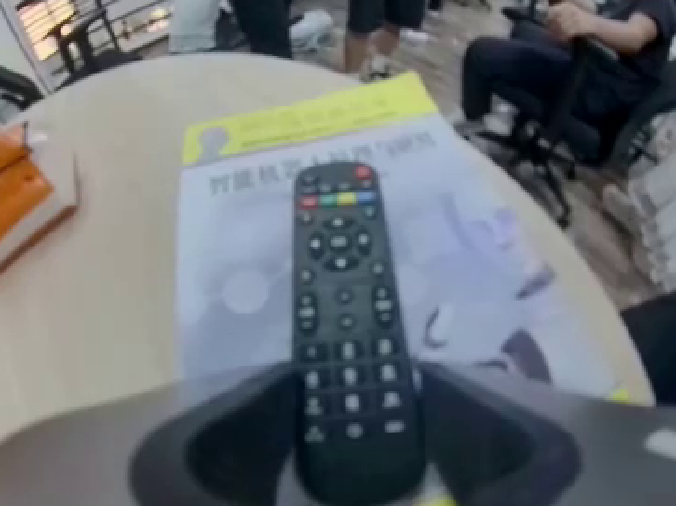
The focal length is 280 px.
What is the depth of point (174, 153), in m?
0.195
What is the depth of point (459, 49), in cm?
197.9
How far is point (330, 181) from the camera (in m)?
0.131
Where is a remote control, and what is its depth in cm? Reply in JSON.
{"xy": [349, 309], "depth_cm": 10.5}
